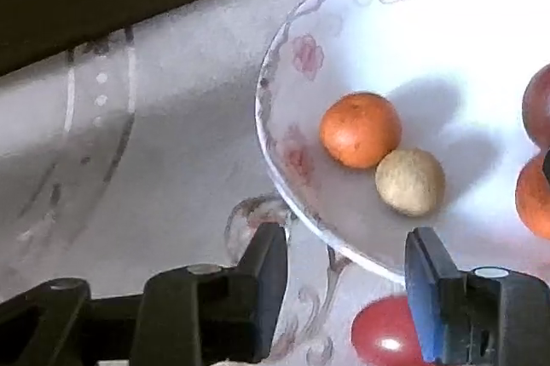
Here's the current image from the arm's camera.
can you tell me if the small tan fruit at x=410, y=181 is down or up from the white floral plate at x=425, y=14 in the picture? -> down
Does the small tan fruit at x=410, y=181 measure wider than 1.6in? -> no
